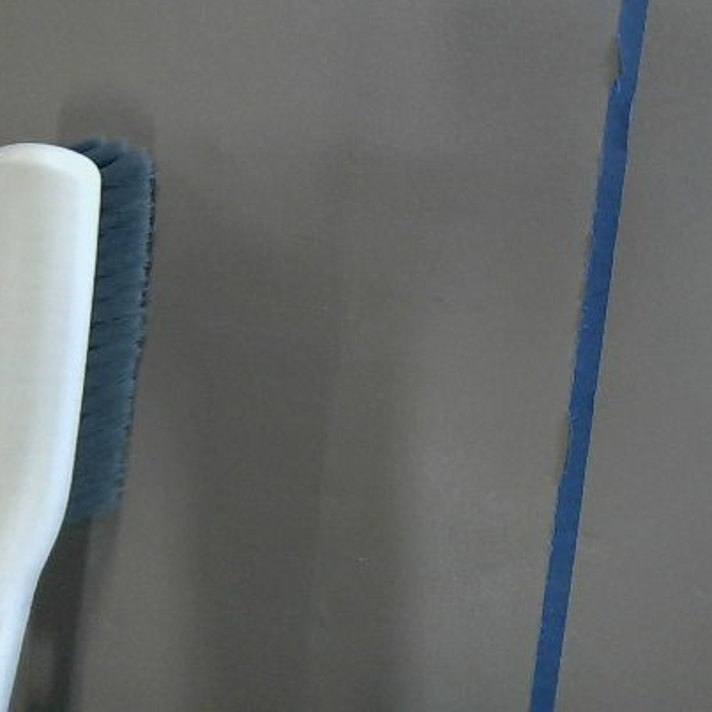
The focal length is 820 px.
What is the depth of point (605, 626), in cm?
33.1
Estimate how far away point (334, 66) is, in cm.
32.2
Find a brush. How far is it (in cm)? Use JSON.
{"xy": [55, 345], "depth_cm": 28.2}
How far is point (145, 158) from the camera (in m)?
0.325
